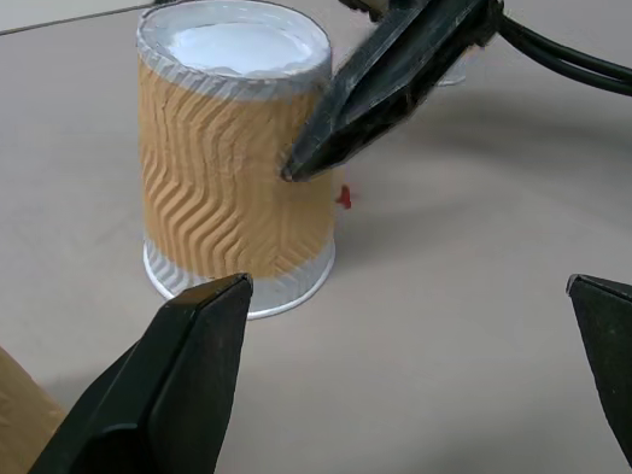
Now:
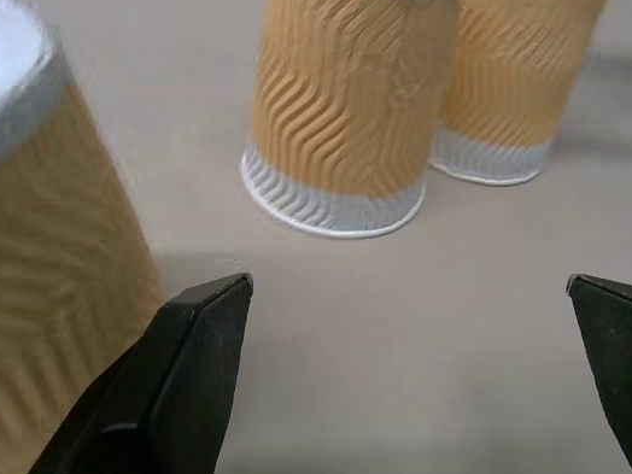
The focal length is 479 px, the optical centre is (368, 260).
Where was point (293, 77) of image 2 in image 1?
[178, 183]
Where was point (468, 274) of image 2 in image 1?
[385, 329]
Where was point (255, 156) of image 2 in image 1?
[154, 252]
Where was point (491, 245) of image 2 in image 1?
[402, 293]
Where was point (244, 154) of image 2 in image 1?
[144, 248]
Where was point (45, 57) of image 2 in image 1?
out of view
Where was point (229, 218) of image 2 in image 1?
[139, 321]
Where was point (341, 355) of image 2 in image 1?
[275, 444]
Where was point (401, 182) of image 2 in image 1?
[306, 255]
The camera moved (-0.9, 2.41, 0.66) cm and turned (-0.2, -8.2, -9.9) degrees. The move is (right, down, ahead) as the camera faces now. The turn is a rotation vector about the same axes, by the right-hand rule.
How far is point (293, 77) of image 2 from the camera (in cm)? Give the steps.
In image 1: (178, 183)
Lens distortion: small
Corrected for the turn = (178, 183) rotated by (0.2, 8.2, 9.9) degrees = (268, 160)
Disparity in y = 160 - 77 = 83 px
Pixels from centre = 160 - 260 = -100 px
Depth = (focal length * move down - pixels from centre * move ahead) / disparity = (479 * 2.41 - (-100) * 0.66) / 83 = (1154.39 - (-66)) / 83 = 1220.39 / 83 = 14.7 cm
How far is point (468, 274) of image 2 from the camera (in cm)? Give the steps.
In image 1: (385, 329)
Lens distortion: small
Corrected for the turn = (385, 329) rotated by (0.2, 8.2, 9.9) degrees = (442, 336)
Disparity in y = 336 - 274 = 62 px
Pixels from centre = 336 - 260 = 76 px
Depth = (focal length * move down - pixels from centre * move ahead) / disparity = (479 * 2.41 - 76 * 0.66) / 62 = (1154.39 - 50.16) / 62 = 1104.23 / 62 = 17.8 cm
